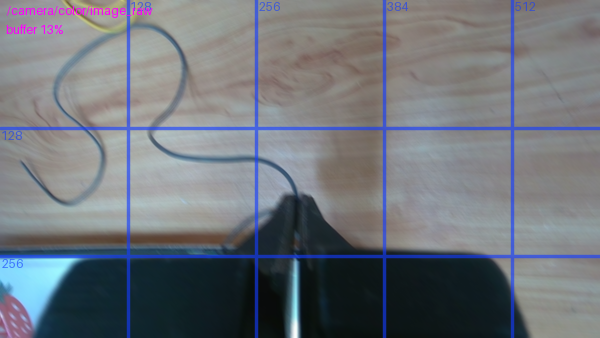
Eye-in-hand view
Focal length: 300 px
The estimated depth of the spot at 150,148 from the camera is 20.0 cm.
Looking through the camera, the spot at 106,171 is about 21.3 cm away.
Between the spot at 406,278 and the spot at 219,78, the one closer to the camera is the spot at 406,278.
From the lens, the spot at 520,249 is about 15.8 cm away.
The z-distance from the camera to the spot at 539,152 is 14.6 cm.
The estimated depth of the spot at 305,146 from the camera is 17.4 cm.
